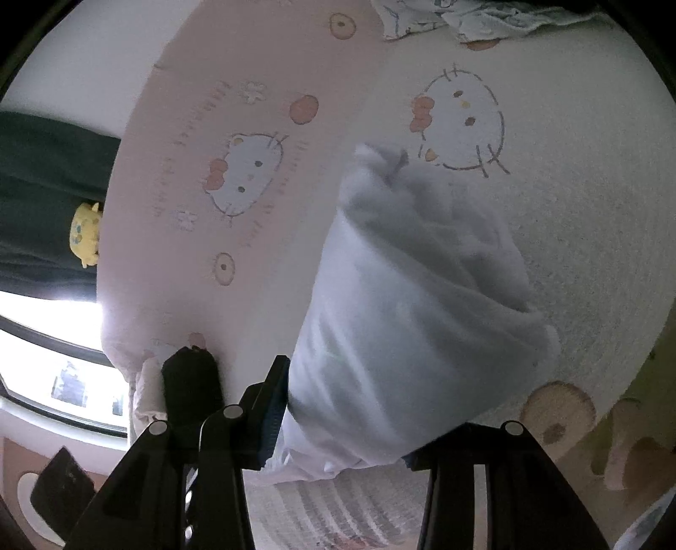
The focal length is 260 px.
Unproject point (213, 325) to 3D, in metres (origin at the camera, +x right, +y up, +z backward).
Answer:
(-0.313, -0.085, -0.600)

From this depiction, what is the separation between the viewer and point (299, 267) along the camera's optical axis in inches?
13.86

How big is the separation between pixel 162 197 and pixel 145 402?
46.0 centimetres

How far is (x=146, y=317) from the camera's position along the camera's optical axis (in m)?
0.609

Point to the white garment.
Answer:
(414,296)

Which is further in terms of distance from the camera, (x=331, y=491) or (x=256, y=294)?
(x=256, y=294)

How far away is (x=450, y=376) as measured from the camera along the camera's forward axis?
6.5 cm

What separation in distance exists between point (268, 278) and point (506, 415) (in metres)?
0.393

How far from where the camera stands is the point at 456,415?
0.218ft

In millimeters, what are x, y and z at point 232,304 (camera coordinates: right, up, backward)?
(-223, -28, -520)

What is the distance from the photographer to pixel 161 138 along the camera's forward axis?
407 mm

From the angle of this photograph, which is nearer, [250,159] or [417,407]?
[417,407]

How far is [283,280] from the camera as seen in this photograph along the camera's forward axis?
384 millimetres

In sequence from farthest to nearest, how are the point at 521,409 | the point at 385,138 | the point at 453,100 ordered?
the point at 385,138 > the point at 453,100 > the point at 521,409

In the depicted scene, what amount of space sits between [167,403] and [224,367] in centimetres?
16.4

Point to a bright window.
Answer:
(42, 339)

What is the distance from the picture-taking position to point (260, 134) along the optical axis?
1.432ft

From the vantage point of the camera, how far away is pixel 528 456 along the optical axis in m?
0.051

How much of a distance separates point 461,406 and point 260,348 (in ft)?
1.240
